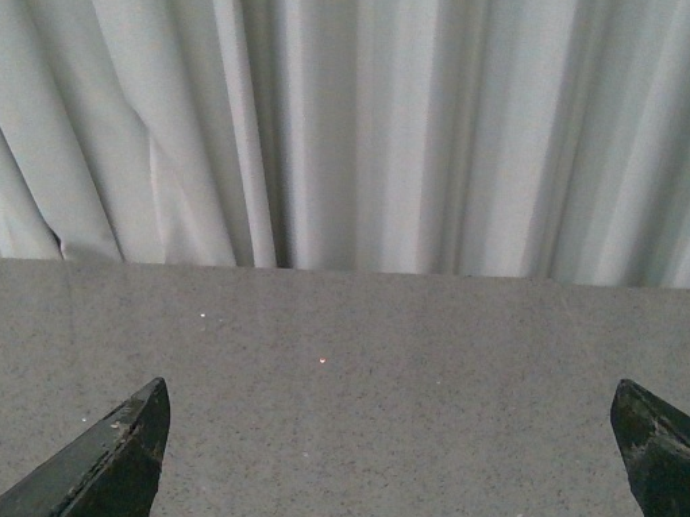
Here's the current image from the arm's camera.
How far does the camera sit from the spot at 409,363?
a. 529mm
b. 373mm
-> a
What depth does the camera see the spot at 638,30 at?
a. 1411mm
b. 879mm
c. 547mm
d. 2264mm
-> c
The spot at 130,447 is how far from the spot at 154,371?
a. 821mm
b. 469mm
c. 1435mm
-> b
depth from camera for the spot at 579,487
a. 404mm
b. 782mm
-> a
